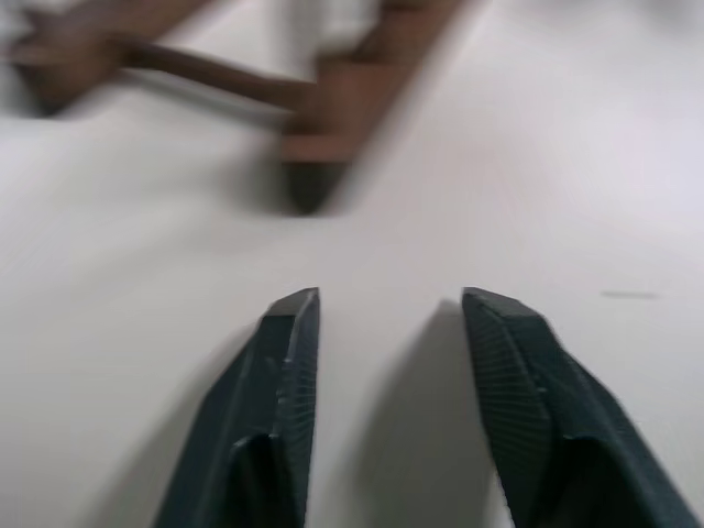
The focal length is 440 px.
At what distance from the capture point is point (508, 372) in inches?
2.93

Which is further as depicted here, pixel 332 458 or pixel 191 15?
pixel 191 15

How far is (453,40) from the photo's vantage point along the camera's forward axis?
0.180 metres

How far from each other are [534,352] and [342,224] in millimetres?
65

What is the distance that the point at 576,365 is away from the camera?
2.70 inches

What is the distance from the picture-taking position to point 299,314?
0.296 ft

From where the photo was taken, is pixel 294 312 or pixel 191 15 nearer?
pixel 294 312

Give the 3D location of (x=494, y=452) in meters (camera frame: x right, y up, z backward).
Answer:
(0.028, -0.037, -0.086)

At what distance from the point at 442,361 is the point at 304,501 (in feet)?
0.139

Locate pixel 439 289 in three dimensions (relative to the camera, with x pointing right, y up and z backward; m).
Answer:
(0.022, -0.006, -0.110)

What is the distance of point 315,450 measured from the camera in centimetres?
8.7

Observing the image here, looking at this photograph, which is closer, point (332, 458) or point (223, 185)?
point (332, 458)

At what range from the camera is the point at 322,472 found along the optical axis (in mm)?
84

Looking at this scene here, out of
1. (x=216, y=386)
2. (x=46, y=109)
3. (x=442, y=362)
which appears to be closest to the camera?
(x=216, y=386)

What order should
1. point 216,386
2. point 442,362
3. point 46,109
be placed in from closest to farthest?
point 216,386
point 442,362
point 46,109

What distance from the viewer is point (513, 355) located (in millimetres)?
72

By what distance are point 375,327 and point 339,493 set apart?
0.037 metres

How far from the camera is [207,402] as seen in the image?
68mm

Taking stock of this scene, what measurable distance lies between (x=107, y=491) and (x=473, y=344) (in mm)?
82

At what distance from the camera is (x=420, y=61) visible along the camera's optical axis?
0.159 meters

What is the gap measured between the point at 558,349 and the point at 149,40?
168 mm

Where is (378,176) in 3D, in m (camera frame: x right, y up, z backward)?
(0.008, 0.027, -0.130)

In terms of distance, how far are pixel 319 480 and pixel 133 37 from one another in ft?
0.515
